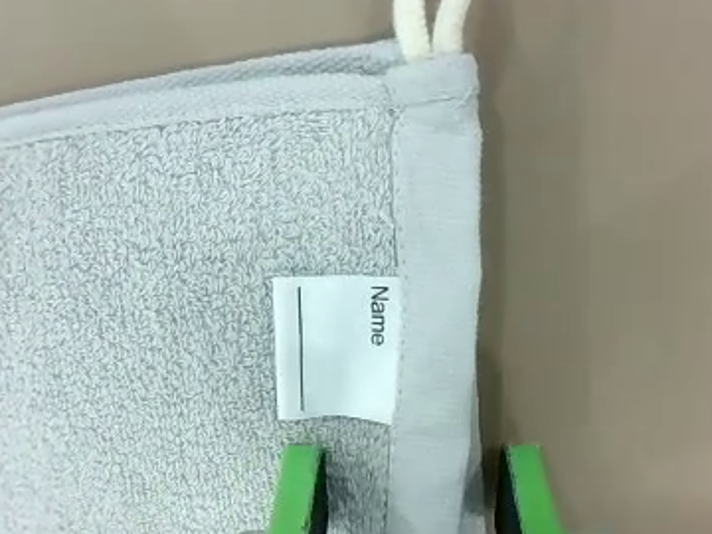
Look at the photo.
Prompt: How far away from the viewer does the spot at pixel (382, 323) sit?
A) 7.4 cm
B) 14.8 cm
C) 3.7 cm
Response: B) 14.8 cm

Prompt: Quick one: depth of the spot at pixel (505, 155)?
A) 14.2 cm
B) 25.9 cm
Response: A) 14.2 cm

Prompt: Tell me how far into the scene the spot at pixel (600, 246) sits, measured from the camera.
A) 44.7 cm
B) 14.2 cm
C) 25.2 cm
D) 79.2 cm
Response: B) 14.2 cm

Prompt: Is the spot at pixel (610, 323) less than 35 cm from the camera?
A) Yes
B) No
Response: A) Yes

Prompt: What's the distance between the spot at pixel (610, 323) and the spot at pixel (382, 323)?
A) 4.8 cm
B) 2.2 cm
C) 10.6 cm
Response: A) 4.8 cm

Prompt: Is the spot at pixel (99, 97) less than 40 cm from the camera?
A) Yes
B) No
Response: A) Yes

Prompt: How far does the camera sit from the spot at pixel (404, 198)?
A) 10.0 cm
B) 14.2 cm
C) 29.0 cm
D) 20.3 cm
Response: B) 14.2 cm

